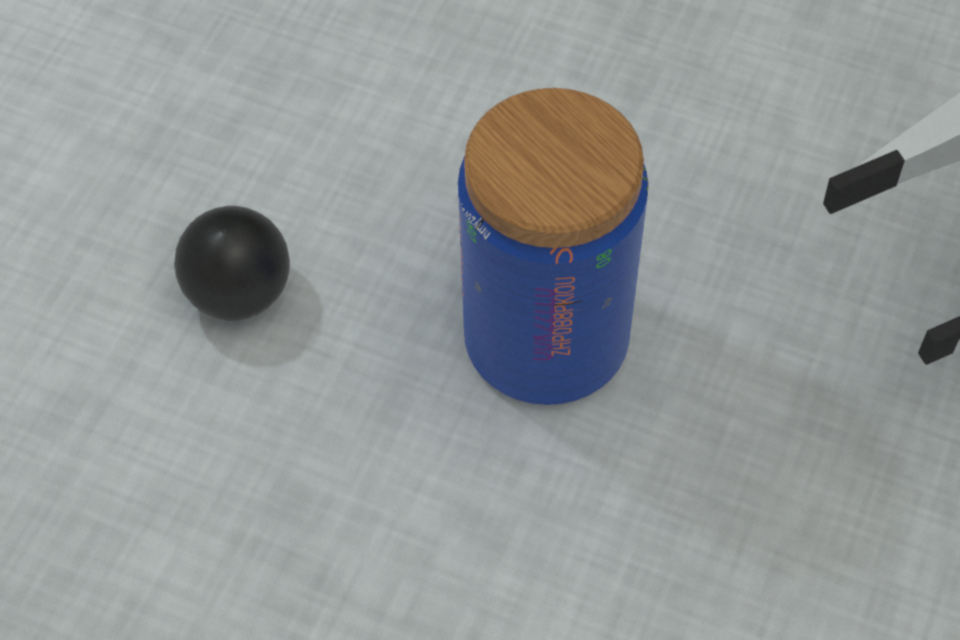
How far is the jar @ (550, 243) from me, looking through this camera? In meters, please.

0.705 m

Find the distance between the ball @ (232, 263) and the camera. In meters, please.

0.811 m

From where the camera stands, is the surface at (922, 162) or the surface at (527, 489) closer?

the surface at (922, 162)

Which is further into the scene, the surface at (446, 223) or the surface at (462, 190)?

the surface at (446, 223)

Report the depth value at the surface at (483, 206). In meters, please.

0.707 m

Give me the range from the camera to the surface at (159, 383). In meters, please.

0.837 m

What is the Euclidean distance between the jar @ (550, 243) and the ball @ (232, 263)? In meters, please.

0.182 m

